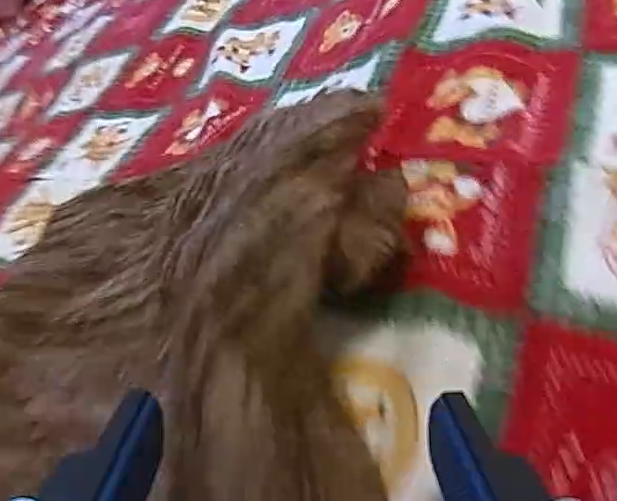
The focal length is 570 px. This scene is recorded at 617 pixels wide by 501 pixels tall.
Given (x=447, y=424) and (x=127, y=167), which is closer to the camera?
(x=447, y=424)

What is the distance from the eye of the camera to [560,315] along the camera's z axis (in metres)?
0.153

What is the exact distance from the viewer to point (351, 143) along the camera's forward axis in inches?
7.40

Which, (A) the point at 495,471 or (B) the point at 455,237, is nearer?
(A) the point at 495,471

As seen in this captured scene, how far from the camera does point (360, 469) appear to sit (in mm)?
140

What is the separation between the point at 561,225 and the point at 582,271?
0.020 meters

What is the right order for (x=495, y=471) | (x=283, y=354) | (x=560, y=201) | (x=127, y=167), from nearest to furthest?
1. (x=495, y=471)
2. (x=283, y=354)
3. (x=560, y=201)
4. (x=127, y=167)

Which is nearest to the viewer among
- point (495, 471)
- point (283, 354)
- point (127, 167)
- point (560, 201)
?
point (495, 471)

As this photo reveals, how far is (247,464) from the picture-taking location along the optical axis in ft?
0.429

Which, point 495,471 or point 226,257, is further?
point 226,257

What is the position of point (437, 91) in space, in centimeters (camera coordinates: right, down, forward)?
(5.7, -7.0, 24.0)

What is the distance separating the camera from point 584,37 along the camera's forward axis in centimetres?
22.4

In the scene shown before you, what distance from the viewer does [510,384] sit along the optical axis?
0.147 m

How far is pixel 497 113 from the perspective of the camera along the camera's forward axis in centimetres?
21.7

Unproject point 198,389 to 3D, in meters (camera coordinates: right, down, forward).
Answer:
(-0.029, 0.037, 0.145)

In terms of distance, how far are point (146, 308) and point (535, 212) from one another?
135 mm

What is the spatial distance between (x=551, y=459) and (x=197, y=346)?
0.100 metres

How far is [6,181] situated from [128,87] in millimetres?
123

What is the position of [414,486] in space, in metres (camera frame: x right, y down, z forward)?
(0.028, 0.062, 0.139)

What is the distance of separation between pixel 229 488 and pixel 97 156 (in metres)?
0.282

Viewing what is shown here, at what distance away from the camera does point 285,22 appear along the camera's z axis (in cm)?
35.9

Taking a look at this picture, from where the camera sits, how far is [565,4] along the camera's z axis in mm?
243

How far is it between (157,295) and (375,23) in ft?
0.676
